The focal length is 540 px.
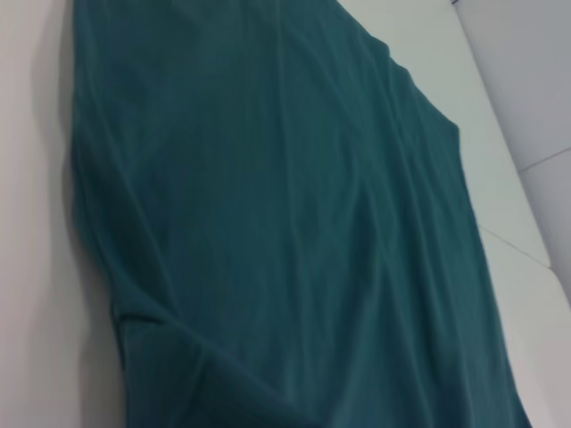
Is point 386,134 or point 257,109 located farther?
point 386,134

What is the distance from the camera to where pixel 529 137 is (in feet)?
3.03

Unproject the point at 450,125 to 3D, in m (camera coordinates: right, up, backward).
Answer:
(0.215, 0.117, -0.691)

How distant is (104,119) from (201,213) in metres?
0.07

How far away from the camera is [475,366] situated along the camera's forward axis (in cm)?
44.6

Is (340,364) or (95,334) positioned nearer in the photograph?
(95,334)

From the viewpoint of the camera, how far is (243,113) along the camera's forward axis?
35.8cm

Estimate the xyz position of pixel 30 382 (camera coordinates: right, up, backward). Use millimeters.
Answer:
(-88, -58, -194)

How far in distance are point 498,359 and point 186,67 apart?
1.215 ft

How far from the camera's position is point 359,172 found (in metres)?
0.45

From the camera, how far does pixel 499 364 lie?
48.8cm

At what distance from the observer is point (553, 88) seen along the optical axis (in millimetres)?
913

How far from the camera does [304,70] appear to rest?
45.3 cm

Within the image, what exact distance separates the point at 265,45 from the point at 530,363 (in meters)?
0.43

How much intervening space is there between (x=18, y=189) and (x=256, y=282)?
0.13 m

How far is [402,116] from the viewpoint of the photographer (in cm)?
57.8

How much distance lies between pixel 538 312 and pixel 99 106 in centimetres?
59.8

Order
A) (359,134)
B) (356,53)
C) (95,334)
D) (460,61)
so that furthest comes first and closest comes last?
1. (460,61)
2. (356,53)
3. (359,134)
4. (95,334)

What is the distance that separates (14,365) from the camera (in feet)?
0.63

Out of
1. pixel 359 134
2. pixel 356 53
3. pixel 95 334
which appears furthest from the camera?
pixel 356 53

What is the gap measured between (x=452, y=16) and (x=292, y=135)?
756mm

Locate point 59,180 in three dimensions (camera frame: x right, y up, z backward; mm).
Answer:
(-95, 16, -237)

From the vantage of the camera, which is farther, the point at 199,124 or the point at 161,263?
the point at 199,124
